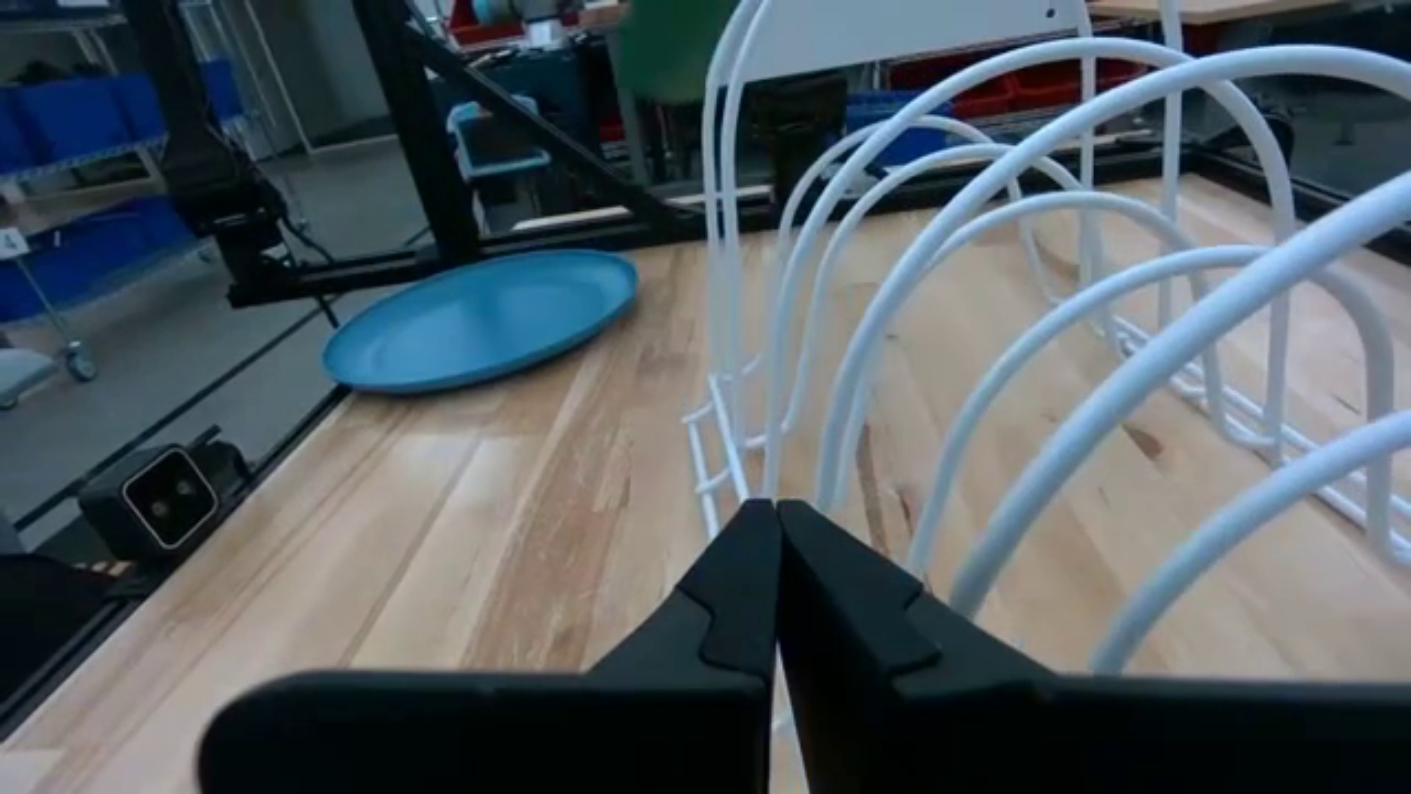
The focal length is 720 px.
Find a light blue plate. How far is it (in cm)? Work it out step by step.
Location: (501, 312)
Opposite edges: (329, 372), (634, 270)
Apparent size = √((634 − 329)² + (372 − 270)²) = 322 px
Physical size ≈ 25.6 cm
Distance = focal length × physical size / apparent size = 720 × 25.6 / 322 = 57.2 cm
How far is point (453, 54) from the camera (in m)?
0.661
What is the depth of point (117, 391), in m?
2.832
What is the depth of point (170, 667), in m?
0.315
